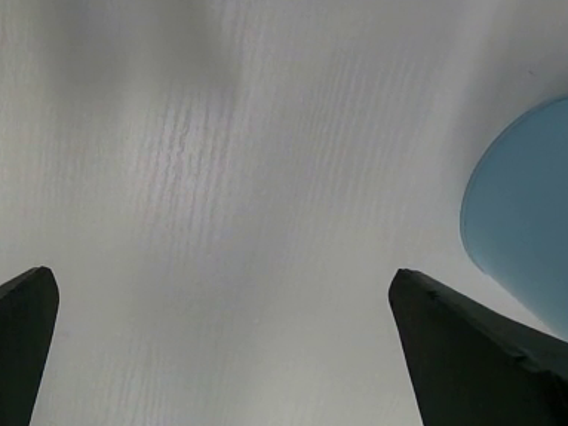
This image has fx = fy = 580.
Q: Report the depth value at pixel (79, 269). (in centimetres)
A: Maybe 24.2 centimetres.
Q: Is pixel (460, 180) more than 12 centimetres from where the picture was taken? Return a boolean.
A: true
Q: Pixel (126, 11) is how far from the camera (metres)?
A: It's about 0.202 metres away.
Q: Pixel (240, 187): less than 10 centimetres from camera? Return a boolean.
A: false
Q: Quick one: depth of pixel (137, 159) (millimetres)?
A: Somewhere near 228 millimetres.
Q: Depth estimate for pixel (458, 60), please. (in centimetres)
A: Roughly 25.3 centimetres from the viewpoint.
